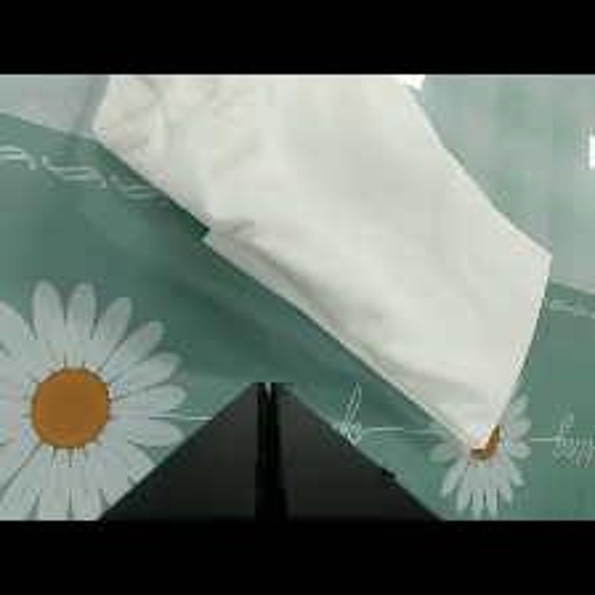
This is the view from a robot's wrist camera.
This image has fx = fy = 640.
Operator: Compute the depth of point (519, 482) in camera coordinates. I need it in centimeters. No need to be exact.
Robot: 51
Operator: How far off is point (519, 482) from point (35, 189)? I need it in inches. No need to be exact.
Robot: 16
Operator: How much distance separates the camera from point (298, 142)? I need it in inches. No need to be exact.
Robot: 15
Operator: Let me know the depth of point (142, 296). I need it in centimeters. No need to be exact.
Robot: 33
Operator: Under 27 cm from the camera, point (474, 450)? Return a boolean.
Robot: False
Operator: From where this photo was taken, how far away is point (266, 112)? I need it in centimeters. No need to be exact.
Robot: 38
